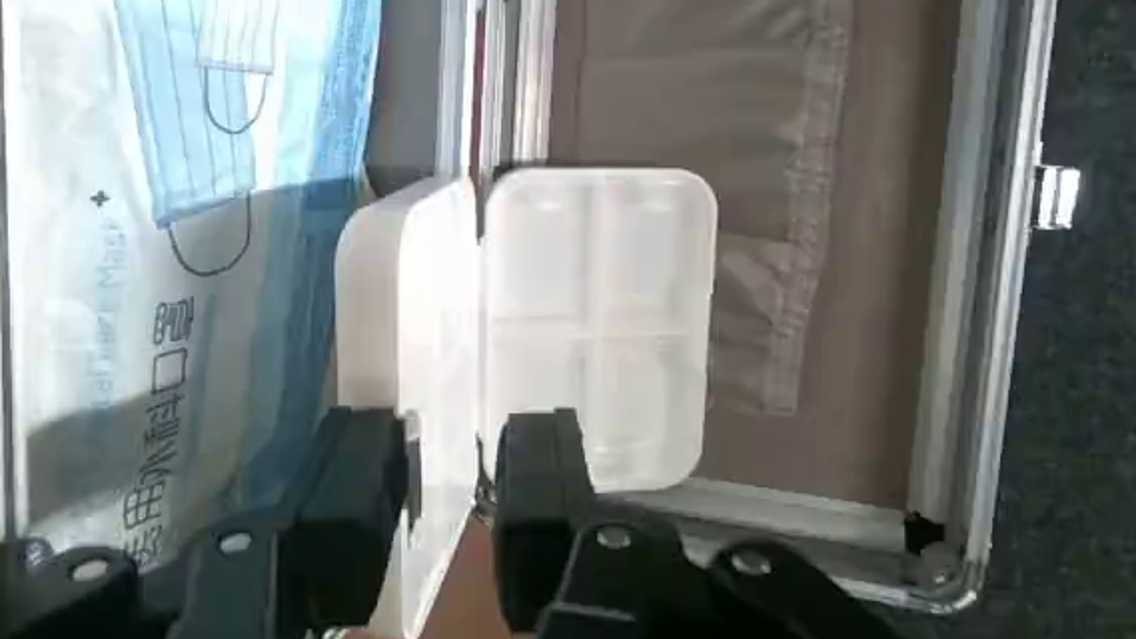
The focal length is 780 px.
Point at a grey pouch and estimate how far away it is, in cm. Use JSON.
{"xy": [711, 66], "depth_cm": 25.8}
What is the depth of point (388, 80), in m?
0.255
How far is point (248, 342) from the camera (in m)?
0.209
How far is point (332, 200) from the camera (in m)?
0.231
